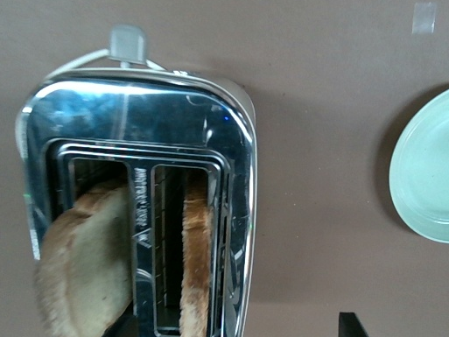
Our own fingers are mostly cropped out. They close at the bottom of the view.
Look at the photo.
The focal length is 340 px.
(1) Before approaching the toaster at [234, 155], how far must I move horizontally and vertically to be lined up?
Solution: 0.3 in to the left; 3.2 in up
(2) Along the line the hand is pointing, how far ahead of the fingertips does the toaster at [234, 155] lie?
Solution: 2.4 in
